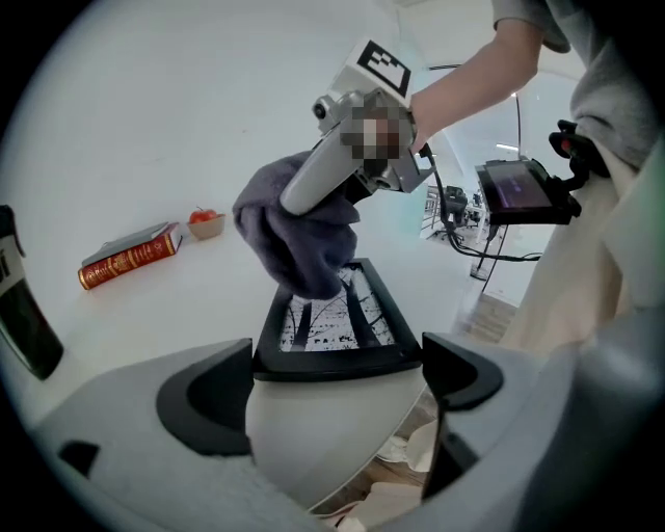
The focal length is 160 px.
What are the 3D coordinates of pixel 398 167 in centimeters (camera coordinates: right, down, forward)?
(6.7, -10.3, 14.3)

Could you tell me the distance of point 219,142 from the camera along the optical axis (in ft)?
1.166

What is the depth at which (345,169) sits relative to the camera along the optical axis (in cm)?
12.1

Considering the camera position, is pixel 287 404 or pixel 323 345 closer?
pixel 287 404

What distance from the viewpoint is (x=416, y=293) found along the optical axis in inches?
6.98

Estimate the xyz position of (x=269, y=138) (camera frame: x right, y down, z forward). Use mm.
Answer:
(-236, -460, 455)

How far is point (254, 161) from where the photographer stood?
1.494ft

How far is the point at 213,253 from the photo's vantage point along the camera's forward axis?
0.896 ft

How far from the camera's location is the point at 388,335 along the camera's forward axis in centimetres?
11.4

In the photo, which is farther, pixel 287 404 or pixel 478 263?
pixel 478 263

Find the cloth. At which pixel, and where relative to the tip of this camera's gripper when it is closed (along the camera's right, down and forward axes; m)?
(295, 234), offset (-0.040, -0.078, 0.014)

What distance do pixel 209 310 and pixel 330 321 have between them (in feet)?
0.433

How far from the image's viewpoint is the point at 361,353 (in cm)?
9.7

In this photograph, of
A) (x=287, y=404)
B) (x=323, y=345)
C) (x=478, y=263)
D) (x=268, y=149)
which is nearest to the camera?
(x=287, y=404)

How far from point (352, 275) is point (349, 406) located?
13.9 centimetres

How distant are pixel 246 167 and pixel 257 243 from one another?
1.682 ft

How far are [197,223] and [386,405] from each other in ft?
1.578

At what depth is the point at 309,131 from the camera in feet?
1.764
